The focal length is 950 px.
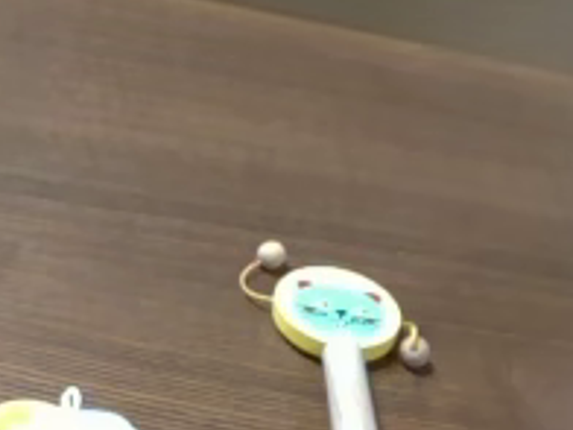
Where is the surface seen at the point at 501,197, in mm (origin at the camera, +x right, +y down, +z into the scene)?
(108, -10, 488)

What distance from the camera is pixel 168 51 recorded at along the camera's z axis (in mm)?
539

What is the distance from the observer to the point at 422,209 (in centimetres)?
46.1

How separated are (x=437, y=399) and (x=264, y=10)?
332 mm

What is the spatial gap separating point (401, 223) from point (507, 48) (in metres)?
0.230

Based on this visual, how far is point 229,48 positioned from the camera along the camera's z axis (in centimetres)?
55.9

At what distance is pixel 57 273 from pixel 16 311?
26mm

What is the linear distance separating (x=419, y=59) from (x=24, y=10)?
0.246m

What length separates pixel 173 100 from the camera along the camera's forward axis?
0.494 m

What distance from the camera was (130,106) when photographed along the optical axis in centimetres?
47.9

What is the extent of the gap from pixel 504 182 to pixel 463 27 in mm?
159

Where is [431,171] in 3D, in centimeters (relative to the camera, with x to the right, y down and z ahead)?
(7.4, -2.3, 49.2)

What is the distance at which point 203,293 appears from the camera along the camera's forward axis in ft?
1.237

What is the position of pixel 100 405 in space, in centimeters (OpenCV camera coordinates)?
(-6.2, 6.2, 31.9)

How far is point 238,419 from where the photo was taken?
0.329 metres

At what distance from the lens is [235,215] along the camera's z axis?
1.396 feet

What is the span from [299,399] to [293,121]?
0.645 ft

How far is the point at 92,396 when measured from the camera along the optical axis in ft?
1.057
